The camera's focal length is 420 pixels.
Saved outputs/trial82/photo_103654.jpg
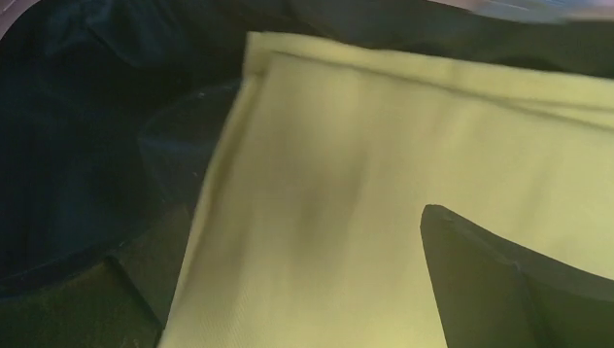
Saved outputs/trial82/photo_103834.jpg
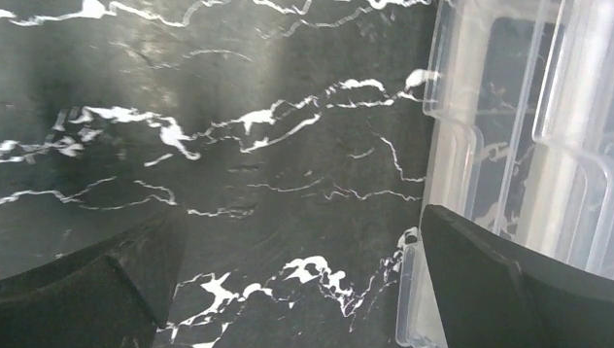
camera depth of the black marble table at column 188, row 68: 175 mm
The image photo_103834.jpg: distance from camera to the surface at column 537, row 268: 86 mm
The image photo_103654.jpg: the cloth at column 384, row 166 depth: 196 mm
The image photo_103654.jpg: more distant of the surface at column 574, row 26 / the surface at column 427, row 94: the surface at column 427, row 94
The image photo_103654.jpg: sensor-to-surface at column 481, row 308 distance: 99 mm
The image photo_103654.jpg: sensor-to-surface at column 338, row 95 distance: 185 mm
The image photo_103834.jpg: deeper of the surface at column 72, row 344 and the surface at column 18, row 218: the surface at column 18, row 218
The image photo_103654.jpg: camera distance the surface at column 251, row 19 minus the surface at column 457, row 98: -31 mm
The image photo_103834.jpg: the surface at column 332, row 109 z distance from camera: 215 mm
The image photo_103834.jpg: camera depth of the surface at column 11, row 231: 163 mm
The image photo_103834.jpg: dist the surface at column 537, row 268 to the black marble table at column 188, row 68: 146 mm
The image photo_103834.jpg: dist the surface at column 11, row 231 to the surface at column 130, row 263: 93 mm
